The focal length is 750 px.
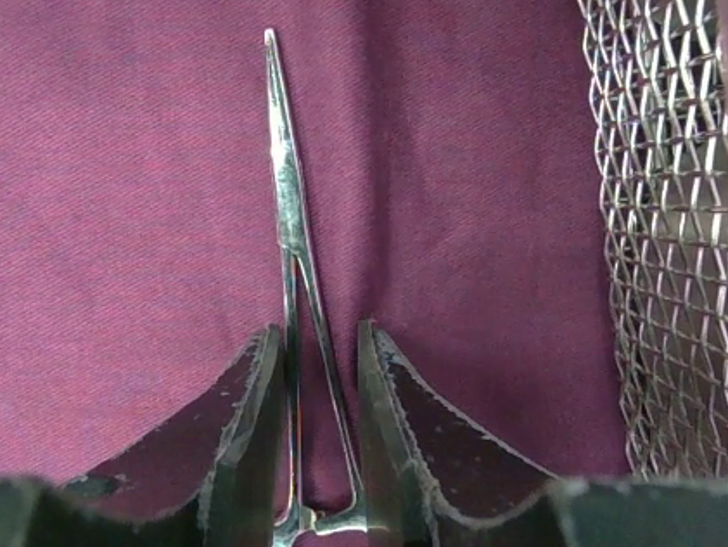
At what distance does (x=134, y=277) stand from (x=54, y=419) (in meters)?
0.034

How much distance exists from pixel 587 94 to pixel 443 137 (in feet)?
0.102

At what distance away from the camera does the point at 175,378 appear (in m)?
0.153

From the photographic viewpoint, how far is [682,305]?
12.0cm

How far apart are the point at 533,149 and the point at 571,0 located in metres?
0.031

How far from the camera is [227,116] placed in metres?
0.149

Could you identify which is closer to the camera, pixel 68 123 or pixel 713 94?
pixel 713 94

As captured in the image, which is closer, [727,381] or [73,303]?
[727,381]

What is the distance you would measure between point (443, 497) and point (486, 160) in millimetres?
98

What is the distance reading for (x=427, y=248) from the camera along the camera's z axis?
155 millimetres

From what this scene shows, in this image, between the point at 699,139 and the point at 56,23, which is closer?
the point at 699,139

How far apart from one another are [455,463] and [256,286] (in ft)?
0.260

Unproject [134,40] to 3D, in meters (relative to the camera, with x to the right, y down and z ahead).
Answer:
(-0.046, -0.046, 0.145)

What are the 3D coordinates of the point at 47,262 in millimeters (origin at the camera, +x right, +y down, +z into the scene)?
(-64, -2, 148)

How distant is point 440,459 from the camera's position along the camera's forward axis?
0.272ft

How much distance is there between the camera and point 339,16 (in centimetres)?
14.9

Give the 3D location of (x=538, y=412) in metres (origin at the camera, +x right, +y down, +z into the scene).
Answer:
(0.037, 0.029, 0.161)

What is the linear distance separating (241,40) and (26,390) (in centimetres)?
8.3

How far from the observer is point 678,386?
4.94 inches

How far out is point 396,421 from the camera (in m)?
0.096

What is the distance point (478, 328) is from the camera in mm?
158
